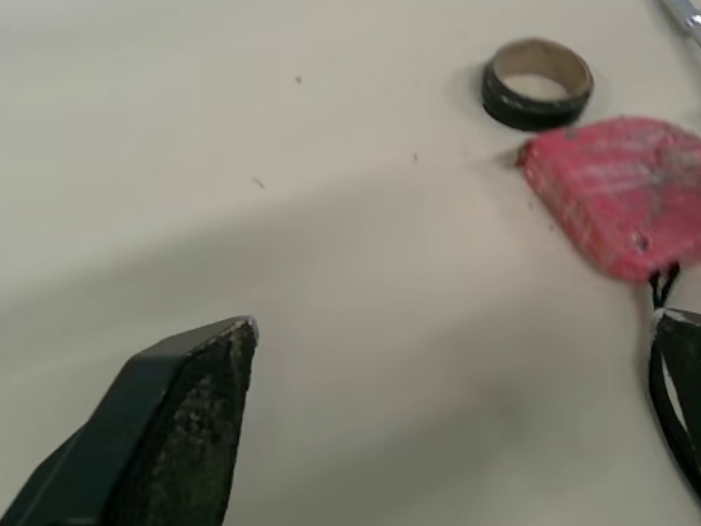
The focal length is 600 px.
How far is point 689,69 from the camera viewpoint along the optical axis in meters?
0.22

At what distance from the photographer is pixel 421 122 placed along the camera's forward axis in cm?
20.0

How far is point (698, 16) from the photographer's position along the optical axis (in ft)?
0.77

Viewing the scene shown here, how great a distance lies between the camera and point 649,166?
6.82 inches

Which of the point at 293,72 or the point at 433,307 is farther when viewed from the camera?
the point at 293,72

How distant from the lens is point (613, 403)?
144mm

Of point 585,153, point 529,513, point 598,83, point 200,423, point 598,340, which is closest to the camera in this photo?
point 200,423

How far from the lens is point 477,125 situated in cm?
20.0

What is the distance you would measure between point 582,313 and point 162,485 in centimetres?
12.6

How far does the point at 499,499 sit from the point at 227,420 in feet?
0.23

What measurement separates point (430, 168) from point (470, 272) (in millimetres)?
40

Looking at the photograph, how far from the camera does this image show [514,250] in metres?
0.17

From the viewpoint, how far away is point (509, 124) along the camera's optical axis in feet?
0.67

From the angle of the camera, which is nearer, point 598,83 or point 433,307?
point 433,307

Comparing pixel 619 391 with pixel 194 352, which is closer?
pixel 194 352

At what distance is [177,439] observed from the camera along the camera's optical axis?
2.79 inches

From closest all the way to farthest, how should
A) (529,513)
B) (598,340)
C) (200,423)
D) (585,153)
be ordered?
(200,423) < (529,513) < (598,340) < (585,153)

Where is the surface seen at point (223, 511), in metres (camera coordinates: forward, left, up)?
(0.086, 0.018, -0.035)

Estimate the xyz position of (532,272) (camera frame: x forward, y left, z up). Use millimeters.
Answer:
(167, -52, -3)

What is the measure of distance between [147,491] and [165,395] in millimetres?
11

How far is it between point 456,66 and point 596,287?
0.331ft

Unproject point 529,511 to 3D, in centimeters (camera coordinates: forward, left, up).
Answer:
(12.6, -3.9, -5.4)

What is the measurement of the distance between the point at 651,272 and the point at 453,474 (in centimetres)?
8.4
